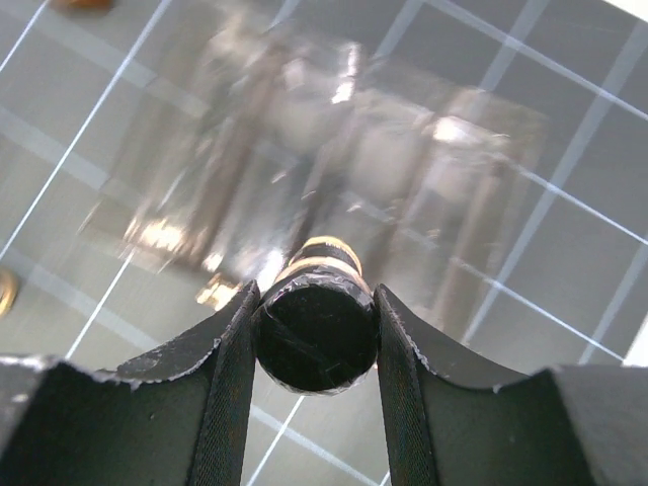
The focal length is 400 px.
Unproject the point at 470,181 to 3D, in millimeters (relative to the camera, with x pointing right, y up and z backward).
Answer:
(138, 58, -377)

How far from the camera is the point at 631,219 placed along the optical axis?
14.71 inches

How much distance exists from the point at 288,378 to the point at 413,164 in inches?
11.74

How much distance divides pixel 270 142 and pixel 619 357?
0.386 metres

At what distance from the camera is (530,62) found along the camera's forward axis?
38.4 centimetres

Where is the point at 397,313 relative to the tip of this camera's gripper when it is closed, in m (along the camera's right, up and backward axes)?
(0.023, -0.002, 0.039)

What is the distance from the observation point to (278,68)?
38.6 centimetres

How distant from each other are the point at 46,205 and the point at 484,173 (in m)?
0.425

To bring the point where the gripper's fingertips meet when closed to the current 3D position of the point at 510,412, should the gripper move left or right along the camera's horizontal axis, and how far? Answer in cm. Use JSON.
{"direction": "right", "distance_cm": 2.5}

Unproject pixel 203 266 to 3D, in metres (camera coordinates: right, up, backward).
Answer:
(-0.116, -0.023, -0.376)

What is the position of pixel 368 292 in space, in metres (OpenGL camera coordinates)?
(0.014, -0.016, -0.129)

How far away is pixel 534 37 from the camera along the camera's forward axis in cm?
38.5

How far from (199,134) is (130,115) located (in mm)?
73

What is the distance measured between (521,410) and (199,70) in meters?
0.417

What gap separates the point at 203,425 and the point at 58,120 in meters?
0.423

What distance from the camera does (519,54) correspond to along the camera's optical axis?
38.4cm

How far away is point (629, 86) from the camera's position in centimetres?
38.1

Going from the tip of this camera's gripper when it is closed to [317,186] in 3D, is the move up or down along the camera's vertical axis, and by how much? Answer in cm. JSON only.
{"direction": "up", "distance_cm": 7.1}

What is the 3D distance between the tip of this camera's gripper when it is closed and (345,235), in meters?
0.229

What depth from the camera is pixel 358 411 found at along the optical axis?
36.7 centimetres

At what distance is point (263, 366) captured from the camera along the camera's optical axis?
12.2cm

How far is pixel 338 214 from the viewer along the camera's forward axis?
0.377 meters
